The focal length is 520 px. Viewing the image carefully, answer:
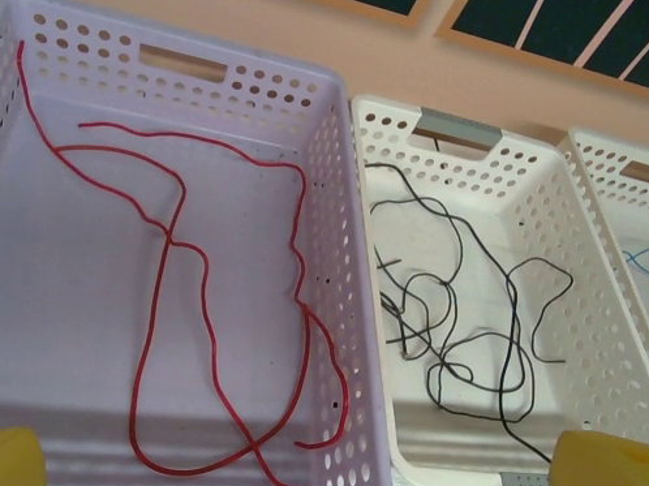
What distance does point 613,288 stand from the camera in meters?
0.40

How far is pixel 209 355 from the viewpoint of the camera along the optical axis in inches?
13.18

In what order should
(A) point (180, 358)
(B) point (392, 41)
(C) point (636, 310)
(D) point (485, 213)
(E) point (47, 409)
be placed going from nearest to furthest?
(E) point (47, 409), (A) point (180, 358), (C) point (636, 310), (B) point (392, 41), (D) point (485, 213)

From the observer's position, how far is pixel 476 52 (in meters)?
0.50

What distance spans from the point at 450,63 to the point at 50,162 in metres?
0.37

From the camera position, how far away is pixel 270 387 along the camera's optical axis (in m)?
0.34

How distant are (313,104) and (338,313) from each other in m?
0.19

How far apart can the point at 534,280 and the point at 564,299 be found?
0.121 ft

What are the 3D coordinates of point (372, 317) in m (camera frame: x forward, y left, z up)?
(0.303, -0.028, -0.044)

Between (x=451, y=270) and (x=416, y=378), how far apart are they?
0.381 ft

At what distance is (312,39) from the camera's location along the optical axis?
0.47 meters

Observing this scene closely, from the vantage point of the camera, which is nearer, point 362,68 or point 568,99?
point 362,68

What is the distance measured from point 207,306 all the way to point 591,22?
423 millimetres

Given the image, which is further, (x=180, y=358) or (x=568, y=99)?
(x=568, y=99)

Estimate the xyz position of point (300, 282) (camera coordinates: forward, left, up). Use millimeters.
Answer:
(387, 18, -30)

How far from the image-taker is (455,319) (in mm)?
423

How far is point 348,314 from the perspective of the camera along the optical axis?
320mm

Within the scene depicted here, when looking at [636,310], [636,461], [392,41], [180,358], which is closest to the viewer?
[636,461]

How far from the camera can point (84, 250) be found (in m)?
0.34

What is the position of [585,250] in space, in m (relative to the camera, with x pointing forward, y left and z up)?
(0.431, -0.211, -0.007)

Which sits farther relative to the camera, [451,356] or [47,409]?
[451,356]

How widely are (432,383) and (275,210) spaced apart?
0.599 feet

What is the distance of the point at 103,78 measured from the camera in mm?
401
